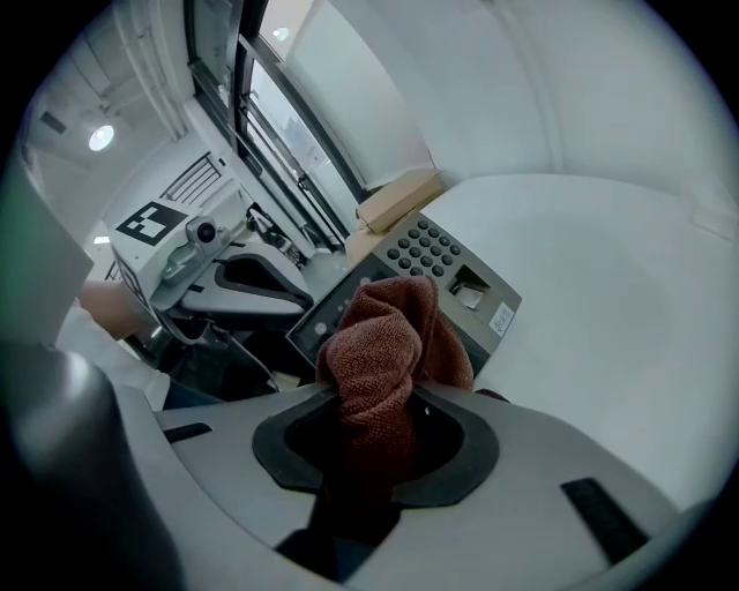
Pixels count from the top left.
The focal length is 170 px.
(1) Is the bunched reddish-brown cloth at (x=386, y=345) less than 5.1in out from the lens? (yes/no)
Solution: Yes.
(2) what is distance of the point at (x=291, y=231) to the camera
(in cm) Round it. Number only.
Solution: 323
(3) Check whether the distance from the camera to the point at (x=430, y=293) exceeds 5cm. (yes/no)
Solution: Yes.
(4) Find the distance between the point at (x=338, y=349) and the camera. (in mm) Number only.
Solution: 87
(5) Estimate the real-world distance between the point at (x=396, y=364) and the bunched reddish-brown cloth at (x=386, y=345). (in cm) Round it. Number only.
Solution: 1
